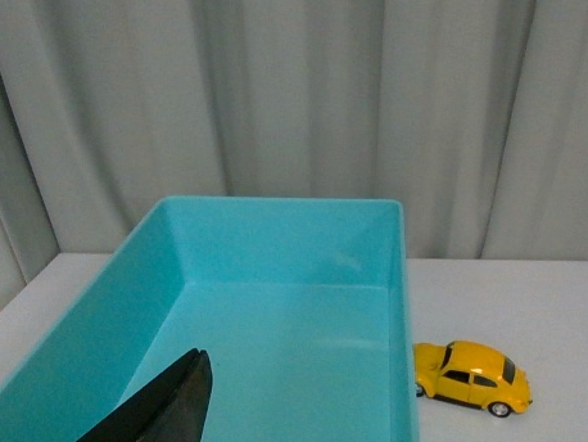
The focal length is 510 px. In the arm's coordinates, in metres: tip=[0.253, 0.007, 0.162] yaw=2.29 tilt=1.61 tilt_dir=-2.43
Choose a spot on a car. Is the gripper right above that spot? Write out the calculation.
Car: pixel (471, 378)
Where the gripper would land: below the picture
Offset right in the picture ~ 0.082 m
Offset up in the picture ~ 0.224 m
Picture right, in the arm's axes = (cos(yaw), sin(yaw)) = (cos(2.29), sin(2.29)) = (-0.659, 0.752)
Picture up, in the arm's axes = (-sin(yaw), cos(yaw)) = (-0.752, -0.659)
Move = offset right * picture right + offset up * picture up = 0.082 * (-0.659, 0.752) + 0.224 * (-0.752, -0.659) = (-0.222, -0.086) m
Target = tip + move = (0.253, 0.007) + (-0.222, -0.086) = (0.031, -0.079) m
Length of the move = sqrt((-0.222)**2 + (-0.086)**2) = 0.238 m
Lined up (within 0.02 m)? 0.238 >= 0.02, so no
